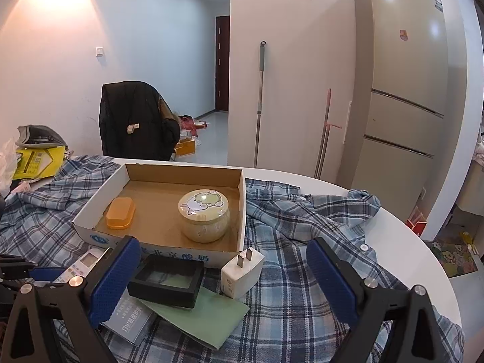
Prompt: How far back from the lens is the beige fridge, in meters? No need to be exact. Tell me briefly.
Response: In this image, the depth of the beige fridge is roughly 0.78 m.

Prompt: Looking at the cartoon lid, how wide is it, in meters? No need to be exact. Tell me briefly.
Response: The span of the cartoon lid from edge to edge is 0.07 m.

Prompt: From the camera, how far is the cartoon lid, in meters? No need to be exact. Tell me briefly.
Response: The range from the camera to the cartoon lid is 0.27 m.

